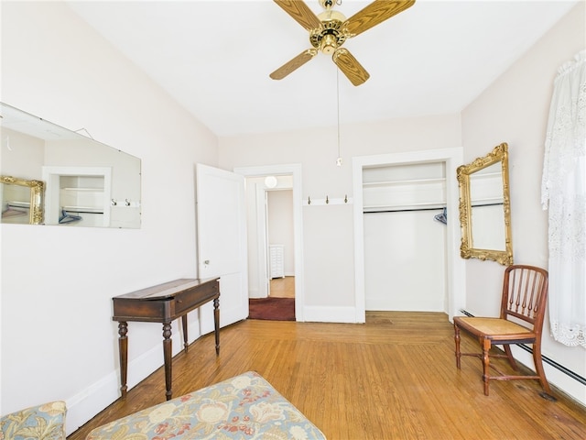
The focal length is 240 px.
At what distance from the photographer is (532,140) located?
2.01 m

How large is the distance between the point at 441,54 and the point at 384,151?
4.23ft

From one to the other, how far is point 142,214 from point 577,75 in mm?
3333

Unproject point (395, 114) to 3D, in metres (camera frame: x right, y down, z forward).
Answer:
(1.29, -1.33, 3.09)

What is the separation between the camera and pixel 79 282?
1.60m

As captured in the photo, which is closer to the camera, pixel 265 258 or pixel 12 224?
pixel 12 224

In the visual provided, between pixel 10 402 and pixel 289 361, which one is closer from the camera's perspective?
pixel 10 402

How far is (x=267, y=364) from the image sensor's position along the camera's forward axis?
7.65ft

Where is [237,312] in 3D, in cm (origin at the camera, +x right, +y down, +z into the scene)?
(-77, 127, 339)

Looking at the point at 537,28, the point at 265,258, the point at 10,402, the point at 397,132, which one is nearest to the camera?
the point at 10,402

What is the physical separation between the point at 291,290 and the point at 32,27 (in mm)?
4911

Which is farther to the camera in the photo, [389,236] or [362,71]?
[389,236]

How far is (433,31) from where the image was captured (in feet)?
5.94

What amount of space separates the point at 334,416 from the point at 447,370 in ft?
3.85

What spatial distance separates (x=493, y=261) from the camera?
251 centimetres

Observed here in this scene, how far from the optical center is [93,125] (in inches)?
68.1

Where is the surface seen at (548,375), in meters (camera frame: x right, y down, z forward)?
(1.96, 1.19, 1.88)

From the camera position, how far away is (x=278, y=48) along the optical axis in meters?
1.94

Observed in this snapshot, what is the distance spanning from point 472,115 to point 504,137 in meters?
0.64

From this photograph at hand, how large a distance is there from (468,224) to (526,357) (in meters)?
1.39

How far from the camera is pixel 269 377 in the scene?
83.6 inches

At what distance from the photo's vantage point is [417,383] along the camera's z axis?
6.49 ft

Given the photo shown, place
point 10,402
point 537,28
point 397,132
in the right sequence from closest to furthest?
point 10,402 → point 537,28 → point 397,132
